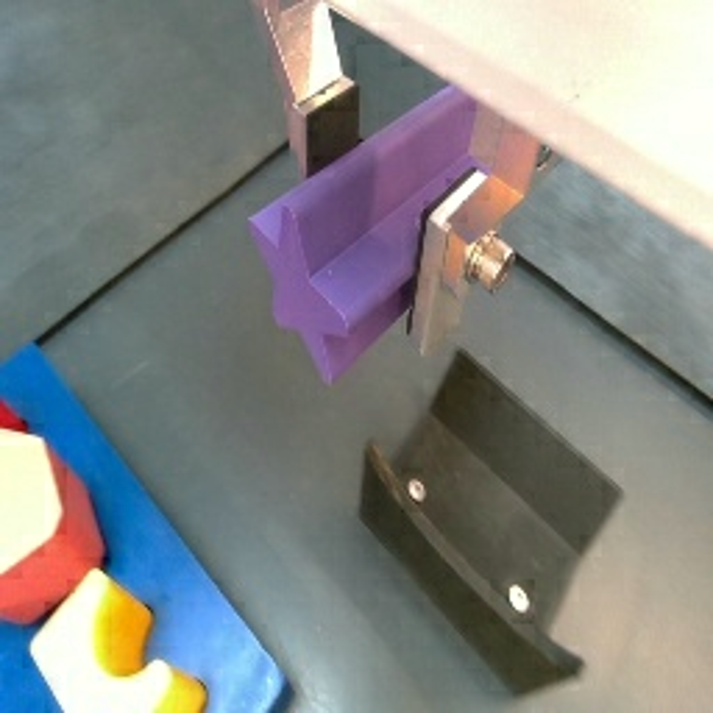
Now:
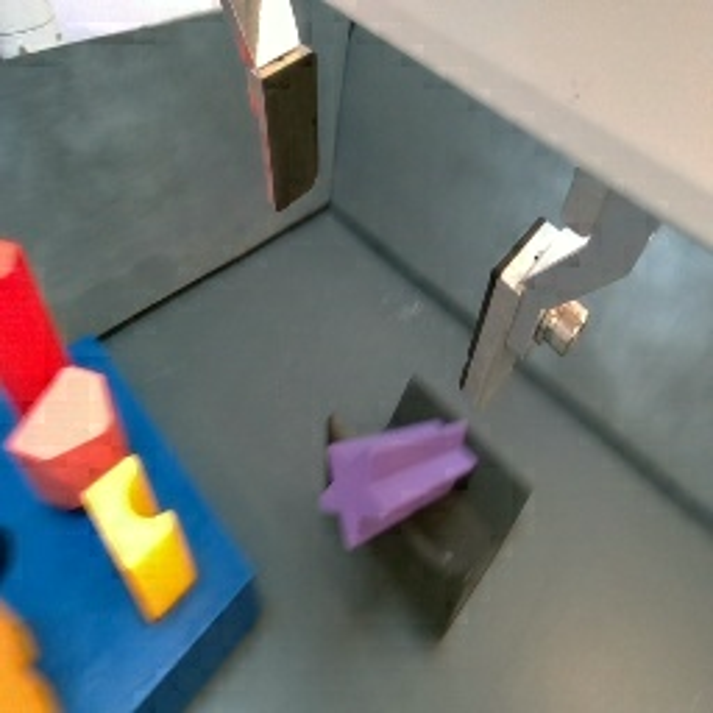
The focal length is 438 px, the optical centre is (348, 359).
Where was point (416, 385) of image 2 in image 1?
[465, 363]
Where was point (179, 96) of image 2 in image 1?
out of view
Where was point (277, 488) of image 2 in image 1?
[298, 515]
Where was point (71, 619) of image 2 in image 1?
out of view
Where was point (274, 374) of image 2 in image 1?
[279, 356]
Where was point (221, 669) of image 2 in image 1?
out of view
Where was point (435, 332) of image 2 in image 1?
hidden
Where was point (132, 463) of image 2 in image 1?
[99, 584]
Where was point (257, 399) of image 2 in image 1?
[261, 393]
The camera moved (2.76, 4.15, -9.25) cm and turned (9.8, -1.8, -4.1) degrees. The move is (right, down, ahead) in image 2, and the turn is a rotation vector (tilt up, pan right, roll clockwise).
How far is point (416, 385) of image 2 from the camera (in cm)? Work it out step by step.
Same point in image 1: (465, 363)
Lens distortion: small
With the camera's turn undone = (465, 363) rotated by (-9.8, 1.8, 4.1) degrees = (479, 448)
Disparity in x = 479 − 416 = 63 px
Pixels from centre = 479 − 348 = 131 px
Depth = (focal length × move right − pixels from centre × move ahead) / disparity = (438 × 2.76 − 131 × (-9.25)) / 63 = (1208.88 − (-1211.75)) / 63 = 2420.63 / 63 = 38.4 cm
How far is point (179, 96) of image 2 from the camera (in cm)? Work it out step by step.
Same point in image 1: out of view, so can't triangulate
Depth by eye ≈ 48.2 cm
